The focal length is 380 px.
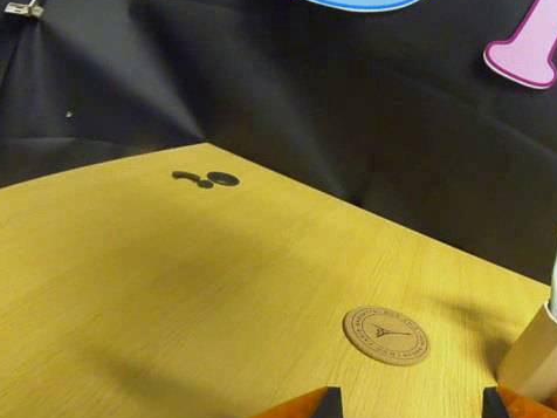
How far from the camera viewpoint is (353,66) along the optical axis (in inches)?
21.40

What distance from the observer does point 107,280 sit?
313mm

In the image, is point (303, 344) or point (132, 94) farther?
point (132, 94)

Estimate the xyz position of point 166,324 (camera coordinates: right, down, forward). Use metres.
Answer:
(-0.097, 0.100, 0.285)

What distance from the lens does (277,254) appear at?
0.441 meters

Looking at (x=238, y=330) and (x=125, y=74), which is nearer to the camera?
(x=238, y=330)

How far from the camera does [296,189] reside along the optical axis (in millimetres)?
666

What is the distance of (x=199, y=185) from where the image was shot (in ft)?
1.838

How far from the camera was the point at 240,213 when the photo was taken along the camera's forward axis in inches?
20.33

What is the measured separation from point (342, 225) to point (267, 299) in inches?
10.03

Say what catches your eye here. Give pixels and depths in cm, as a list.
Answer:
- desktop (117, 313): 28.0 cm
- cup (551, 353): 23.5 cm

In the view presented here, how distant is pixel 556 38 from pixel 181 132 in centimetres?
68.1

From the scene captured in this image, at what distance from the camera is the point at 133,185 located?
0.503 metres

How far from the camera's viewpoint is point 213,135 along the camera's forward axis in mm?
724

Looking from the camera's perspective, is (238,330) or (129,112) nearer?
(238,330)

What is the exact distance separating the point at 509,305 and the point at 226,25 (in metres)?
0.704

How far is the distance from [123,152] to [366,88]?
0.488 m

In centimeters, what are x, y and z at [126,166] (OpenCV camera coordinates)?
(-24.4, -7.4, 55.5)
